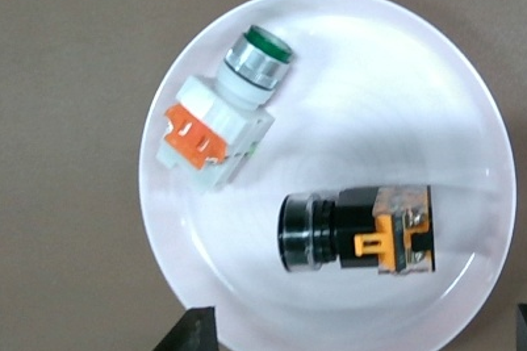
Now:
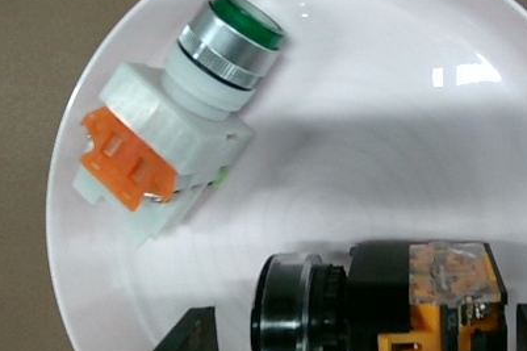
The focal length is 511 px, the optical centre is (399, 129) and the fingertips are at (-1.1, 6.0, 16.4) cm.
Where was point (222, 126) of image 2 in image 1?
[254, 114]
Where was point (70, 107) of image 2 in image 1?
[154, 105]
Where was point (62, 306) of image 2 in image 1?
[151, 236]
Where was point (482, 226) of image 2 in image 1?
[426, 176]
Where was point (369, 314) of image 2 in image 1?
[348, 223]
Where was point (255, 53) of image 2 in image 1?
[274, 65]
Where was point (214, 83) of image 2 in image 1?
[249, 86]
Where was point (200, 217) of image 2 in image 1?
[239, 177]
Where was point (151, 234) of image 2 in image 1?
[209, 187]
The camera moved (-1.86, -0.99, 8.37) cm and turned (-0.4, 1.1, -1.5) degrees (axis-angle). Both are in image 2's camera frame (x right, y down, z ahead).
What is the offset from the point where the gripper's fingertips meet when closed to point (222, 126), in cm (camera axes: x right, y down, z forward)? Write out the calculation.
Match in image 1: (254, 114)
Lens distortion: small
Without the rotation = (254, 114) rotated by (0.4, -1.1, 1.5) degrees = (244, 106)
Disparity in x = 244 - 222 = 22 px
Pixels from centre = 244 - 399 = -155 px
Depth = (focal length * move right - pixels from centre * move ahead) / disparity = (511 * (-1.86) - (-155) * 8.37) / 22 = (-950.46 - (-1297.35)) / 22 = 346.89 / 22 = 15.8 cm
Right of the camera = (x - centre x) * depth / focal length = (222 - 399) * 15.8 / 511 = -5.5 cm
Down from the camera = (y - centre y) * depth / focal length = (126 - 129) * 15.8 / 511 = -0.1 cm
From the fingertips = (right, down, depth) - fingertips = (-5.5, -0.1, 15.8) - (-1.1, 6.0, 16.4) = (-4.4, -6.1, -0.6) cm
Is that point where the fingertips would close? no
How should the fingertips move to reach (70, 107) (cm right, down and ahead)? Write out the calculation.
Match in image 1: (154, 105)
Lens distortion: small
Without the rotation = (154, 105) rotated by (0.4, -1.1, 1.5) degrees = (142, 95)
Disparity in x = 142 - 70 = 72 px
Pixels from centre = 142 - 399 = -257 px
Depth = (focal length * move right - pixels from centre * move ahead) / disparity = (511 * (-1.86) - (-257) * 8.37) / 72 = (-950.46 - (-2151.09)) / 72 = 1200.63 / 72 = 16.7 cm
Right of the camera = (x - centre x) * depth / focal length = (70 - 399) * 16.7 / 511 = -10.8 cm
Down from the camera = (y - centre y) * depth / focal length = (107 - 129) * 16.7 / 511 = -0.7 cm
From the fingertips = (right, down, depth) - fingertips = (-10.8, -0.7, 16.7) - (-1.1, 6.0, 16.4) = (-9.7, -6.7, 0.3) cm
Is that point where the fingertips would close? no
